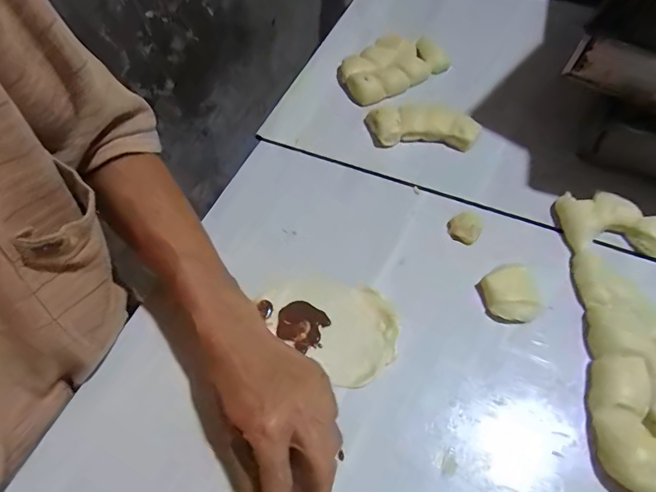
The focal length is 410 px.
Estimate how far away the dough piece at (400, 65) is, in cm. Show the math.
Endpoints: (344, 90), (434, 43)
Real size: about 14.2 cm
Size in the image = sqrt((434 - 344)^2 + (90 - 43)^2) = 102 px
Distance = focal length * real size / size in the image = 410 * 14.2 / 102 = 57.1 cm
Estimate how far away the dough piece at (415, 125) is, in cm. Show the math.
Endpoints: (364, 123), (481, 129)
Real size: about 14.4 cm
Size in the image = sqrt((481 - 364)^2 + (129 - 123)^2) = 117 px
Distance = focal length * real size / size in the image = 410 * 14.4 / 117 = 50.5 cm
